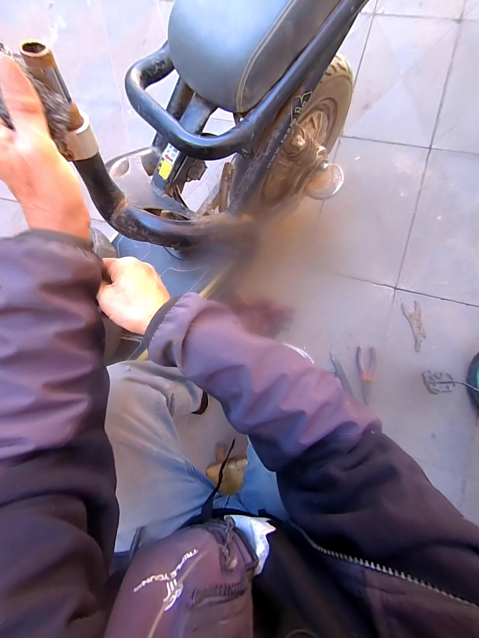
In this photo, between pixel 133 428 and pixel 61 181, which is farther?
pixel 133 428

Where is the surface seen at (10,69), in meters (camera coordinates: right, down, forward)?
(-0.165, -0.180, 0.172)

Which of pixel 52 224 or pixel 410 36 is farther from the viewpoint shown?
pixel 410 36

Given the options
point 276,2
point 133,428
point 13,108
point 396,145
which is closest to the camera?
point 13,108

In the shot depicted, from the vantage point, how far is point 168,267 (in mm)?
507

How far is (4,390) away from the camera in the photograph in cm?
19.8

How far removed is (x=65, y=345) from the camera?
22.1cm

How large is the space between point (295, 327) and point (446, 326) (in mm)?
442

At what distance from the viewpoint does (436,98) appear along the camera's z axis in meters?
0.748

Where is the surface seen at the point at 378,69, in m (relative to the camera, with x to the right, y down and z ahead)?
(0.448, -0.807, 0.772)

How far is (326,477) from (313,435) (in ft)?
0.120

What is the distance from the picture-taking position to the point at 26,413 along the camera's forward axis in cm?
20.2

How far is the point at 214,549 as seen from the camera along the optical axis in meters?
0.218

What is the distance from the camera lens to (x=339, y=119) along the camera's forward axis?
56.8cm

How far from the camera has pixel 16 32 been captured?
1027mm

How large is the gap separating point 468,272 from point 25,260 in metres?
1.001

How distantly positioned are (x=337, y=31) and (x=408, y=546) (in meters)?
0.495

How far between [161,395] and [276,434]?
25.6 centimetres

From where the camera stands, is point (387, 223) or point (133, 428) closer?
point (133, 428)

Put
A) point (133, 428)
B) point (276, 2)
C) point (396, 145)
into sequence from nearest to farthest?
point (276, 2) → point (133, 428) → point (396, 145)

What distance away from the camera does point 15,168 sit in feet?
0.620

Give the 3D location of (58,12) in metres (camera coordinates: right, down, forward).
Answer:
(-0.764, -1.298, 1.012)

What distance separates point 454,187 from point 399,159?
195 millimetres
